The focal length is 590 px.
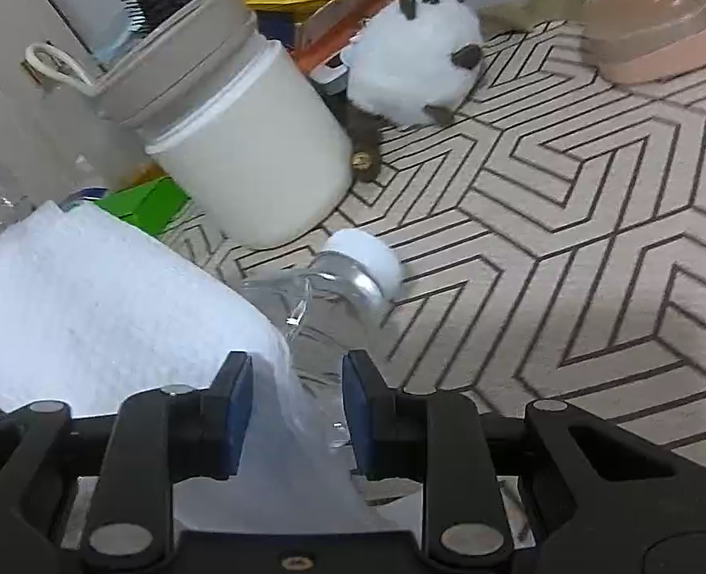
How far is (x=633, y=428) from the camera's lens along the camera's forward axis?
0.15m

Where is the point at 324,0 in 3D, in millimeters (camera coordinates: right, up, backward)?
(-17, 201, -386)

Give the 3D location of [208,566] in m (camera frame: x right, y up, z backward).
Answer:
(-0.014, -0.029, -0.056)

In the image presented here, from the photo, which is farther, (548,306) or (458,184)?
(458,184)

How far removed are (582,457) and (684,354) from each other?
0.11m

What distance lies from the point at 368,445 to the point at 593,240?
153 millimetres

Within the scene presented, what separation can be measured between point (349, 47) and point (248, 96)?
10.4cm

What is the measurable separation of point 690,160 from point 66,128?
1043 millimetres

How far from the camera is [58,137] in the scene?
97.1cm

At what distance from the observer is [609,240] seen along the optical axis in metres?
0.21

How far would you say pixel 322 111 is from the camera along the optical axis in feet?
1.03

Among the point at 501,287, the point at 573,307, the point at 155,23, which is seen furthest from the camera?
the point at 155,23

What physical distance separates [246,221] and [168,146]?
0.06 metres

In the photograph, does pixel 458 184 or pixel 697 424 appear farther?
pixel 458 184

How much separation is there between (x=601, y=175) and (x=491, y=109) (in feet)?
0.34

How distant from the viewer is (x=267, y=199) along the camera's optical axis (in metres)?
0.31

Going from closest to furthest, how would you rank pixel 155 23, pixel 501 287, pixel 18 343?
1. pixel 18 343
2. pixel 501 287
3. pixel 155 23

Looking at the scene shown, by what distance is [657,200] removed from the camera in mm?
205

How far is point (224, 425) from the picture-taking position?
9.6cm

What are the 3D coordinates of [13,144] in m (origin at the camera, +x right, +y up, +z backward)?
(-0.600, 0.245, -0.911)

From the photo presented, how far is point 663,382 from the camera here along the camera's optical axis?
158 millimetres

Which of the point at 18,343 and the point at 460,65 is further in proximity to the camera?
the point at 460,65

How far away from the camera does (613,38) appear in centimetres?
24.6
